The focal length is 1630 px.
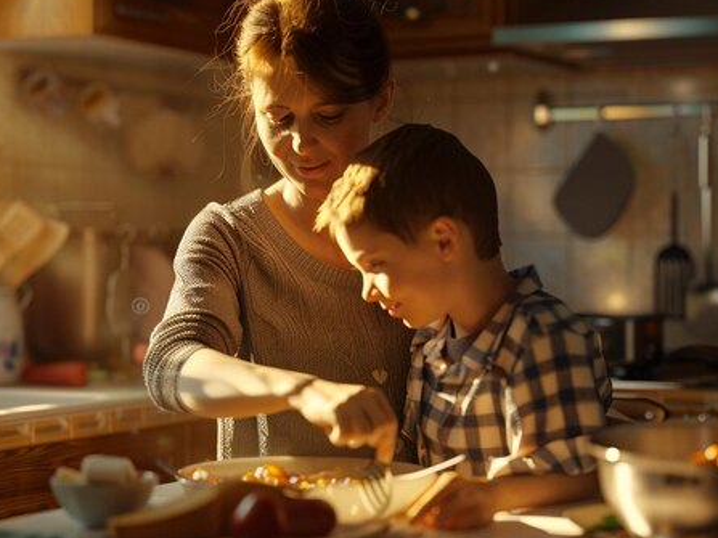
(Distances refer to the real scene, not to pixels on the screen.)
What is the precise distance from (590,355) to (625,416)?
11.1 inches

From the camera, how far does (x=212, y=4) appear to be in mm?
3827

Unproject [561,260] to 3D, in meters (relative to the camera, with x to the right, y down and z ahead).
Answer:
(0.49, -0.02, 3.99)

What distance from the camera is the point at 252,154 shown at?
236cm

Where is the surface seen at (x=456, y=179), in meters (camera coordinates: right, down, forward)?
(0.10, -0.10, 1.74)

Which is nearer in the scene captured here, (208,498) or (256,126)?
(208,498)

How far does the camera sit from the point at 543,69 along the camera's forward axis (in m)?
3.96

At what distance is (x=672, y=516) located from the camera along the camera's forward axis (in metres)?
1.38

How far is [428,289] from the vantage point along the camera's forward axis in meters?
1.72

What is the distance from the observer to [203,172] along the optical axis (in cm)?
424

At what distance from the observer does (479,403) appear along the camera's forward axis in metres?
1.73

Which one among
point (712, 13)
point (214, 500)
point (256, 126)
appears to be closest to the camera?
point (214, 500)

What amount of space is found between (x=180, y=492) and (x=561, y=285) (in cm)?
236

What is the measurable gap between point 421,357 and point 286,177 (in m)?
0.31

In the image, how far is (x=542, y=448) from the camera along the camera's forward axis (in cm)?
166

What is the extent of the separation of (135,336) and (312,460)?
190cm

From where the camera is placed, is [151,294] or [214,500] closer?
[214,500]

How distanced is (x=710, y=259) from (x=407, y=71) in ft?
2.82

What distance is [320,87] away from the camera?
1.91 metres

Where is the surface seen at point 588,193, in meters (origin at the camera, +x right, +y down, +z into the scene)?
(0.56, -0.18, 3.95)

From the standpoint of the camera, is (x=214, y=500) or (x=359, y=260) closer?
(x=214, y=500)

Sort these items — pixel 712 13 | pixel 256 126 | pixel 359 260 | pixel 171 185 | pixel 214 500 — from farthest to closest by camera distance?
pixel 171 185 > pixel 712 13 > pixel 256 126 > pixel 359 260 > pixel 214 500

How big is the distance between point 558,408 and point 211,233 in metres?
0.54
